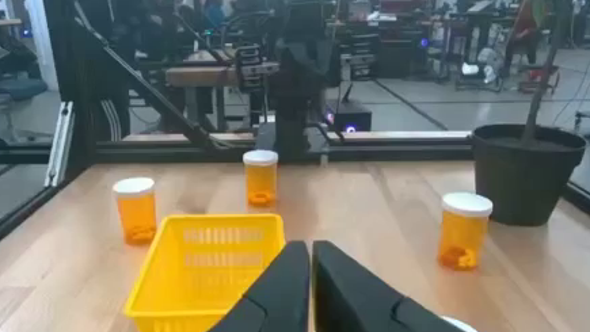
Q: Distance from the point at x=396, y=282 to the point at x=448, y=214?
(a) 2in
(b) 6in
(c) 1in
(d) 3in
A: d
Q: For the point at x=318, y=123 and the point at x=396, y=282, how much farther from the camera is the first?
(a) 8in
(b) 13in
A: b
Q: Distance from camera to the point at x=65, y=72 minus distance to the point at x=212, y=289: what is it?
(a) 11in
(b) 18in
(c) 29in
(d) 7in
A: a
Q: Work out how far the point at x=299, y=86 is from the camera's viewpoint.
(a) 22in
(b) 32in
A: a
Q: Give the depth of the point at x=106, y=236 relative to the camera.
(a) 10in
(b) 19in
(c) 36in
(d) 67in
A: b
